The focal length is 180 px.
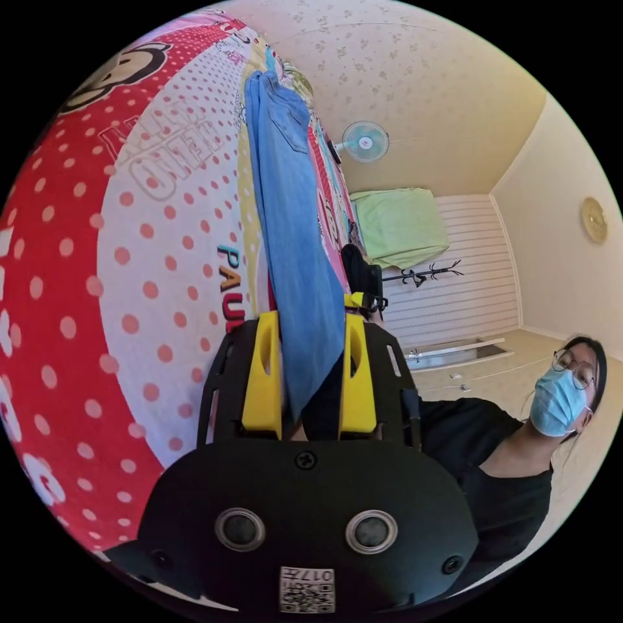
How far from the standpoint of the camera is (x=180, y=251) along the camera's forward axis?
0.09 m

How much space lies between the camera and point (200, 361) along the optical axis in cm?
9.6

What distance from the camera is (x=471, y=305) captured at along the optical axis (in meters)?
2.27

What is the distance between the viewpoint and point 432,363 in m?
1.85

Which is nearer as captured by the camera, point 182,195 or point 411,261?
point 182,195

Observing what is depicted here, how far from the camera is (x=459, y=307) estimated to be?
2.33 meters

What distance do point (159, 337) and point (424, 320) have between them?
301.9 centimetres

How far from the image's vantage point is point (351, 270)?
2.207 ft

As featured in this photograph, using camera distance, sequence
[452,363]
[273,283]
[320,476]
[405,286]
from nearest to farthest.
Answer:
1. [320,476]
2. [273,283]
3. [452,363]
4. [405,286]

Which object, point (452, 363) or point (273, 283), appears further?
point (452, 363)

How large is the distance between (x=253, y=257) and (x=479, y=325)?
11.265 ft

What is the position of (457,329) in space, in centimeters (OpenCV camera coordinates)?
(225.5, 18.8, 236.3)

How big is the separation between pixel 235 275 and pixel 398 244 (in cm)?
256.4

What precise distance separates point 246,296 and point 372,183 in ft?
8.92

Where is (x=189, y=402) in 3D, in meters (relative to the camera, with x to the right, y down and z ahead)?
(-0.072, 0.048, 0.083)

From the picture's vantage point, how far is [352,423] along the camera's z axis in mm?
63

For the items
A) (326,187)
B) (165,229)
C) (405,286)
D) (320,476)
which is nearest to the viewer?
(320,476)

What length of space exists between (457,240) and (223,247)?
336.6 centimetres

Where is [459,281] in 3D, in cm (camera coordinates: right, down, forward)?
(225.9, -56.1, 229.0)

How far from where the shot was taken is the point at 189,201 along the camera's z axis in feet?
0.31

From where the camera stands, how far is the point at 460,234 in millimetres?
2204

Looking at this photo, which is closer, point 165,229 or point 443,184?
point 165,229

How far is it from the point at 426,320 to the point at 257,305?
2.95 m
